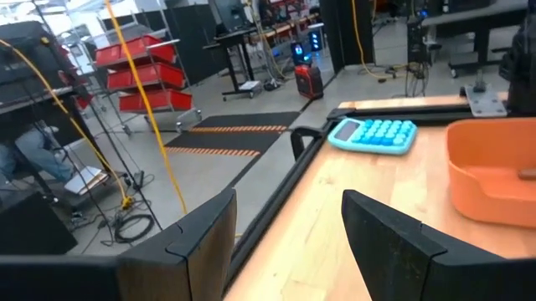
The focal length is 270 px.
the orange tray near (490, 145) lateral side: Right.
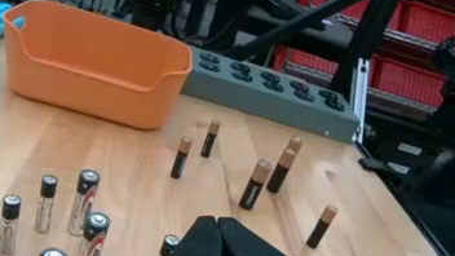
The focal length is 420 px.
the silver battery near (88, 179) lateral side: Left.
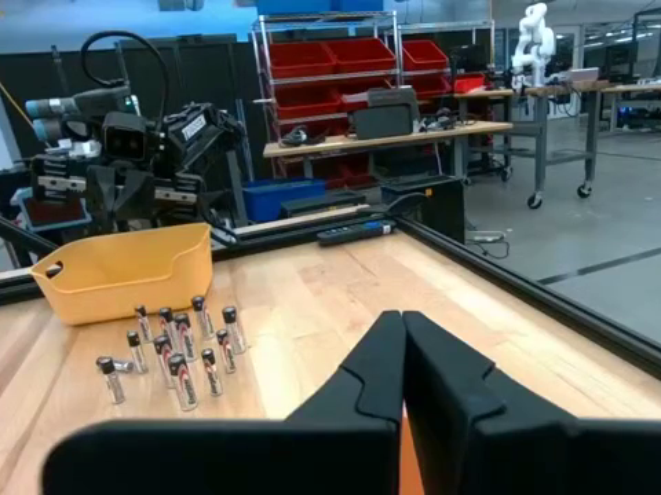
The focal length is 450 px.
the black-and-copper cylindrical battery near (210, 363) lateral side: Left.
